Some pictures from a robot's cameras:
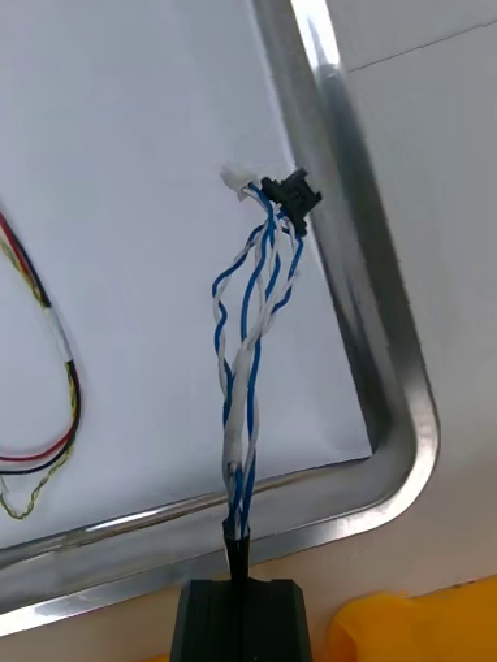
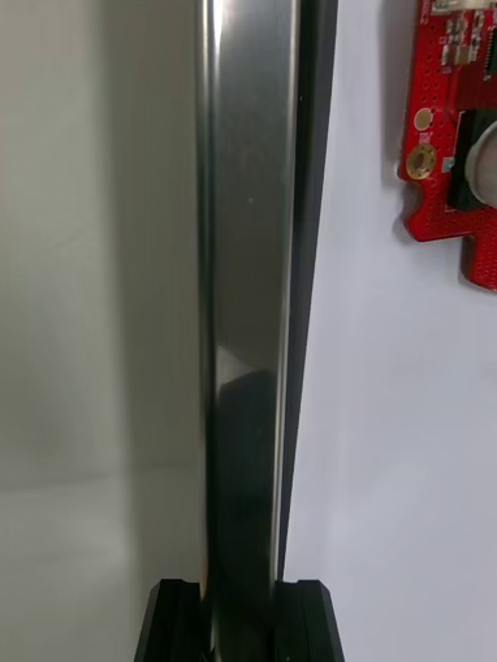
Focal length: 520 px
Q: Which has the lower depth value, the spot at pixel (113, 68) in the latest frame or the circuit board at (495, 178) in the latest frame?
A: spot at pixel (113, 68) in the latest frame
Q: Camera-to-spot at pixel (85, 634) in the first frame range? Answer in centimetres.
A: 25.3
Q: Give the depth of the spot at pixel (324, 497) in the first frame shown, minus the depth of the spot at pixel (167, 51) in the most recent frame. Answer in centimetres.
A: 10.9
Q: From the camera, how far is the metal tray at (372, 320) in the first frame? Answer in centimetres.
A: 20.1
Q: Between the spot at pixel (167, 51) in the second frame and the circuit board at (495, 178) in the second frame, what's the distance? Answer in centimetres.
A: 8.3
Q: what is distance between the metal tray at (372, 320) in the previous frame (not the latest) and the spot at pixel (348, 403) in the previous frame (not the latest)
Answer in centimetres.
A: 4.2
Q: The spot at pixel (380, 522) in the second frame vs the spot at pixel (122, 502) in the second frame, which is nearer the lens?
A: spot at pixel (122, 502) in the second frame
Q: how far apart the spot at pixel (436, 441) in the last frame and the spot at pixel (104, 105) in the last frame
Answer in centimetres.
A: 13.8
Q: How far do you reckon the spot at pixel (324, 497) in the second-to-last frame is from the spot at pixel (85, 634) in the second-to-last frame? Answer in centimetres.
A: 14.7
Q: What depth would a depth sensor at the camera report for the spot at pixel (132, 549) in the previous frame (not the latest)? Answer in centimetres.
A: 22.1
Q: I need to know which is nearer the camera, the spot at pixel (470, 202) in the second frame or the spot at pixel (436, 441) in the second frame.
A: spot at pixel (470, 202) in the second frame
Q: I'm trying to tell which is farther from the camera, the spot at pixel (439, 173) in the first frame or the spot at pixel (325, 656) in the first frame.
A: spot at pixel (325, 656) in the first frame
